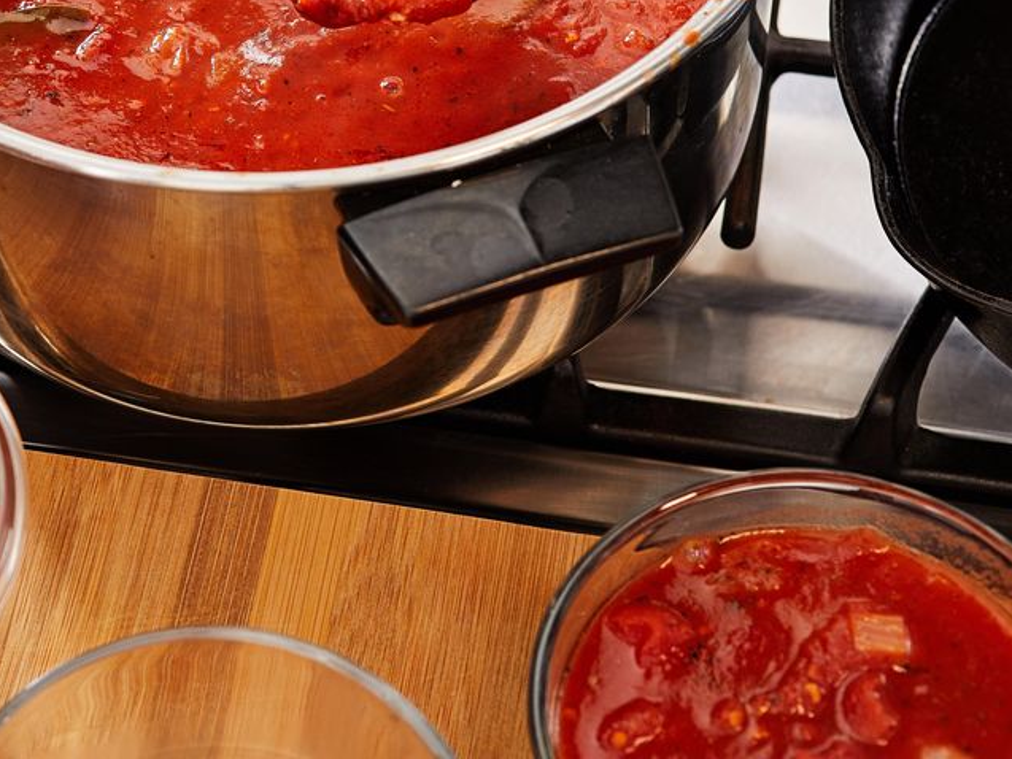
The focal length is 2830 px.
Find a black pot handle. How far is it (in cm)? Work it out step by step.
Position in the image: (509, 232)
Opposite edges: (348, 273), (669, 186)
Apparent size = sqrt((669 - 348)^2 + (273 - 186)^2) = 333 px
Real size ≈ 7.7 cm
Depth = focal length * real size / apparent size = 2830 * 7.7 / 333 = 65.4 cm
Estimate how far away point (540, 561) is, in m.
0.752
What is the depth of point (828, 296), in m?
0.831
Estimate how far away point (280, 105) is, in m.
0.762
